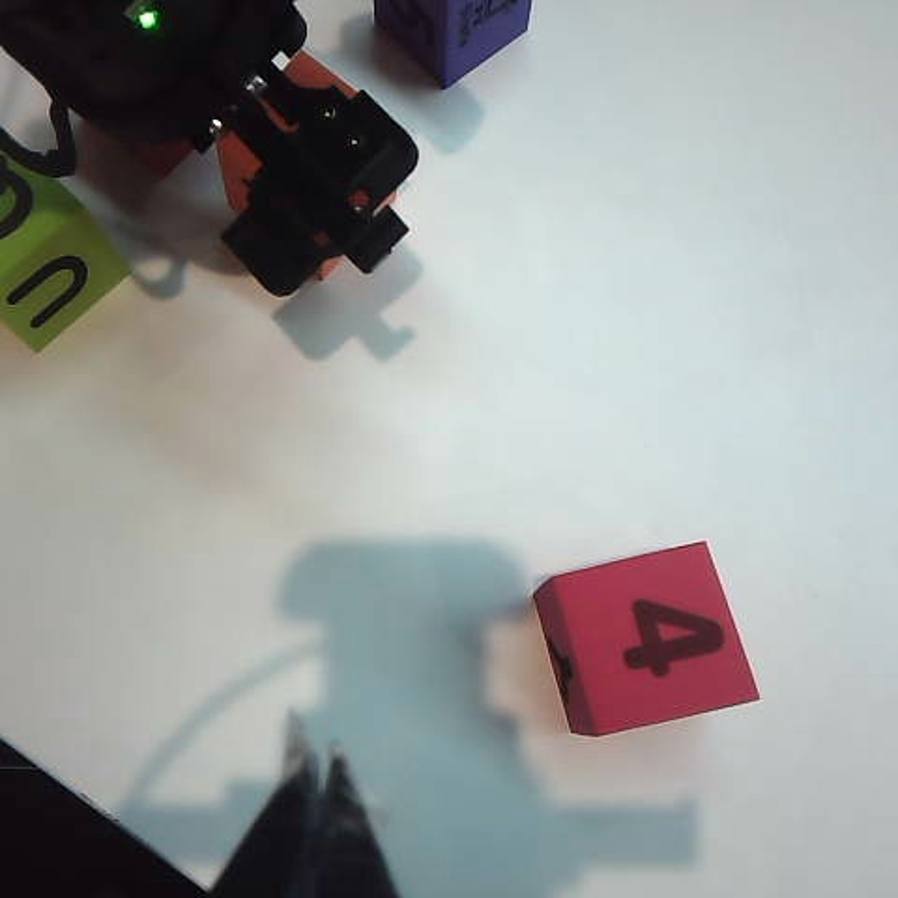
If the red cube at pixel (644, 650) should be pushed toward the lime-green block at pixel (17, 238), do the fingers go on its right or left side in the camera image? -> Right
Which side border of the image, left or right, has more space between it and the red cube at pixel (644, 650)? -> Left
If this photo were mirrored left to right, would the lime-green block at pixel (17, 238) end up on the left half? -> No
